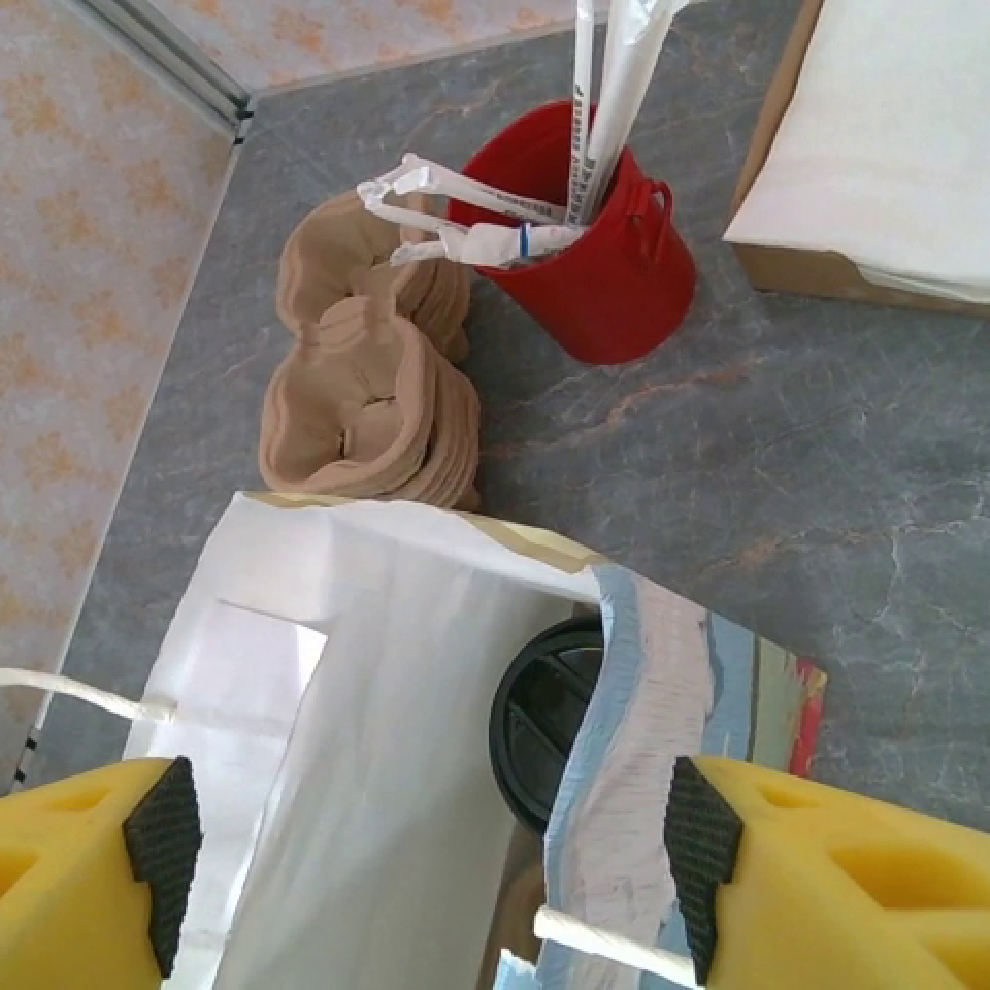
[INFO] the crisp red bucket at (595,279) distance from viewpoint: 39.4 cm
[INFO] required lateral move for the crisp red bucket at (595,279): right
